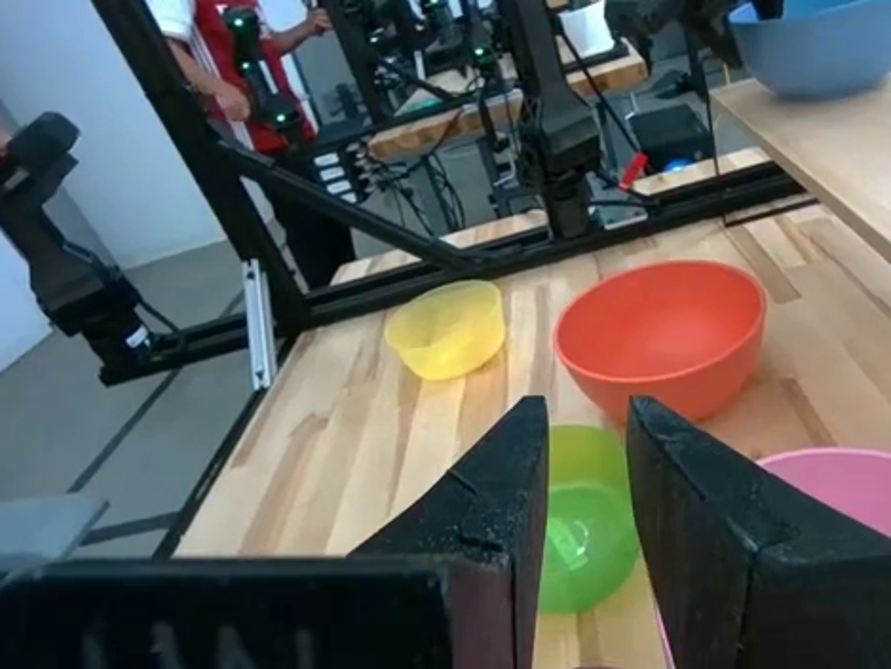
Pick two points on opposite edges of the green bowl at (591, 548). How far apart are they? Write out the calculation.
True span ≈ 11.5 cm
Opposite edges: (586, 609), (597, 427)
Span in the image = √((597 - 586)² + (609 - 427)²) = 182 px
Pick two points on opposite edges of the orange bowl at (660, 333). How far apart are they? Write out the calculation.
True span ≈ 14.0 cm
Opposite edges: (555, 346), (760, 336)
Span in the image = √((760 - 555)² + (346 - 336)²) = 205 px
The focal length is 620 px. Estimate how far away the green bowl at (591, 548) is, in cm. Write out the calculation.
Depth = focal length × true span / span in the image = 620 × 11.5 / 182 = 39.2 cm
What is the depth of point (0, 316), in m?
3.408
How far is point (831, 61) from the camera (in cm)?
44.4
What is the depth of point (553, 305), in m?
0.644
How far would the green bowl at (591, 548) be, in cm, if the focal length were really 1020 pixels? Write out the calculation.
Depth = focal length × true span / span in the image = 1020 × 11.5 / 182 = 64.5 cm
